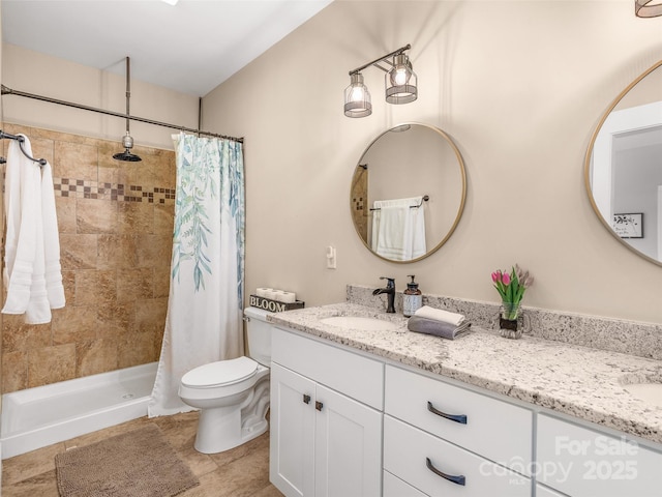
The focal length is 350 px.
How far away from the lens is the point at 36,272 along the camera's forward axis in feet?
6.01

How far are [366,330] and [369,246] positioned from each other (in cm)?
58

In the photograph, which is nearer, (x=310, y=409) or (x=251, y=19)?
(x=310, y=409)

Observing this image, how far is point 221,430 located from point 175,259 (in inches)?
47.0

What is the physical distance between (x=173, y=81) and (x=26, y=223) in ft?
6.31

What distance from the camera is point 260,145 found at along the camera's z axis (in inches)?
107

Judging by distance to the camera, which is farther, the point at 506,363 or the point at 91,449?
the point at 91,449

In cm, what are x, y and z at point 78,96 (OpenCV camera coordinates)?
(-207, -124, 285)

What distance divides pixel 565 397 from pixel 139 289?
3.25 m

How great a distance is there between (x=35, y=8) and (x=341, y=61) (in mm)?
1957

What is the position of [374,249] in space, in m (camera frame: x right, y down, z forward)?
(0.24, 0.00, 1.89)

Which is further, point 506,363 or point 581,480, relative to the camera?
point 506,363

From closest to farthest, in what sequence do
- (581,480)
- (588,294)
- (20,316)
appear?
(581,480) < (588,294) < (20,316)

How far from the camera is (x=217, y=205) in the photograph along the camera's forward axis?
2701mm

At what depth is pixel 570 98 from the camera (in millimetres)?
1247

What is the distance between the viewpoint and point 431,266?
5.46ft

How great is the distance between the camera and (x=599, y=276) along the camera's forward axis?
119cm

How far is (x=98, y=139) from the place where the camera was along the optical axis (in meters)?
2.91

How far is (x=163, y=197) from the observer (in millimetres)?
3268

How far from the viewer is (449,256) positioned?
1597 mm

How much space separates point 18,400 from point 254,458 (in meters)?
1.88

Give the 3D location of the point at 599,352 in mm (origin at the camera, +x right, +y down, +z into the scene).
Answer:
(860, 333, 1117)

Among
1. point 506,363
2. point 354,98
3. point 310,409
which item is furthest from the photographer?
point 354,98
